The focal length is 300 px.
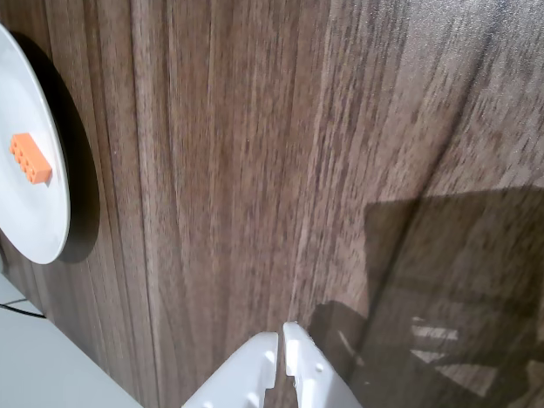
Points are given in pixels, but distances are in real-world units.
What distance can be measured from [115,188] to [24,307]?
0.344 metres

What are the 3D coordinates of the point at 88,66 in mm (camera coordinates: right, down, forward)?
(-108, -81, 175)

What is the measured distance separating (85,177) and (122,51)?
99mm

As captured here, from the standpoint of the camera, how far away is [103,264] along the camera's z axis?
23.1cm

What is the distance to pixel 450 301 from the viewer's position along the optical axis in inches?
4.04

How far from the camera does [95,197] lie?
210 millimetres

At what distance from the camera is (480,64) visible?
0.086 meters

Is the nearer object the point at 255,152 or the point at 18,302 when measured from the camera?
the point at 255,152

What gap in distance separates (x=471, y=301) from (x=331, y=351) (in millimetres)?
60

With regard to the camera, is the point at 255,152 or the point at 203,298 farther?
the point at 203,298

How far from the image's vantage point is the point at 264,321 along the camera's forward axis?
0.150 m

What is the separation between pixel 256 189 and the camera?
133 mm

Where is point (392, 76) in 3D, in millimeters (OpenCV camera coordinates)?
(36, -38, 97)

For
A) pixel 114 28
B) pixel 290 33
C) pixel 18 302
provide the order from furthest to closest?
pixel 18 302 > pixel 114 28 > pixel 290 33

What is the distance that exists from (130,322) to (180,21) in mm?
214

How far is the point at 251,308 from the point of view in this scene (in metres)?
0.153

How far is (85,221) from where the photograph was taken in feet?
0.746
